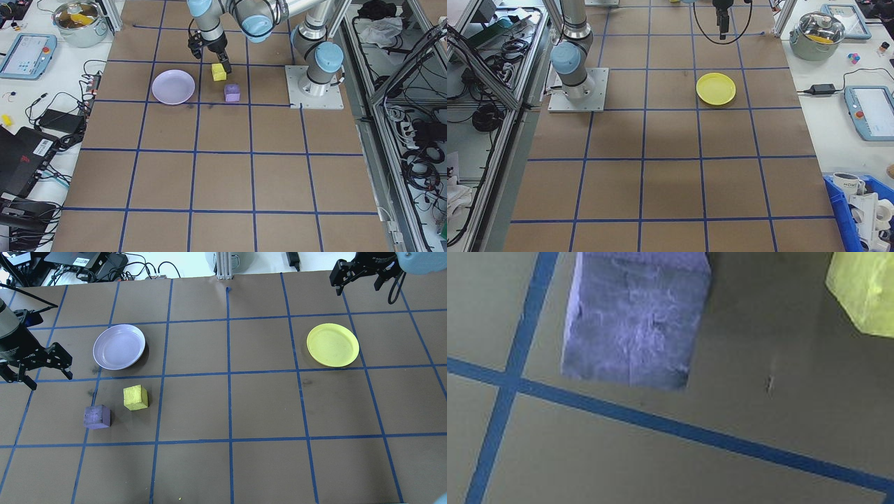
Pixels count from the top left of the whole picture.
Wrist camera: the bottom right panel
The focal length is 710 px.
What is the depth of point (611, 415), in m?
0.408
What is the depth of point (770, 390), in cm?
39.8
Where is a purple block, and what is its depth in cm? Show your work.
Pixel: (635, 299)
Opposite edges: (570, 292), (701, 313)
Apparent span = √((701 - 570)² + (313 - 292)²) = 133 px
Physical span ≈ 5.9 cm
Depth = focal length × physical span / apparent span = 710 × 5.9 / 133 = 31.5 cm
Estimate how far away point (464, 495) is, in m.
0.436
